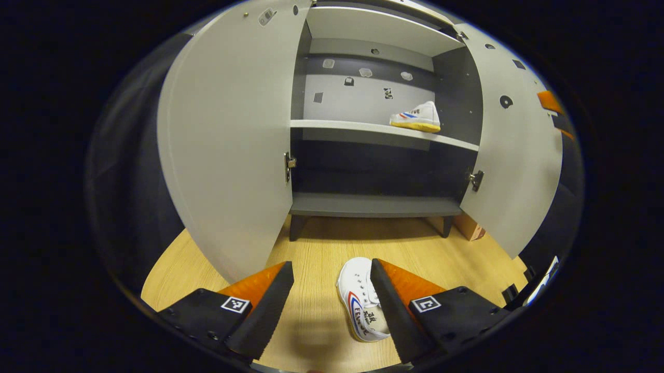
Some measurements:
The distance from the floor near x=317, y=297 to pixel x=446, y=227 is 411 mm.
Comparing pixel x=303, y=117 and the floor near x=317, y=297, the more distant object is pixel x=303, y=117.
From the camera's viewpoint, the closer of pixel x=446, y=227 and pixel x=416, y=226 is pixel x=446, y=227.
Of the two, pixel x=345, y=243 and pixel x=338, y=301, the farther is pixel x=345, y=243.
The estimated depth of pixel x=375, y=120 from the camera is 452 mm.
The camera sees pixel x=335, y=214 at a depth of 342 mm.
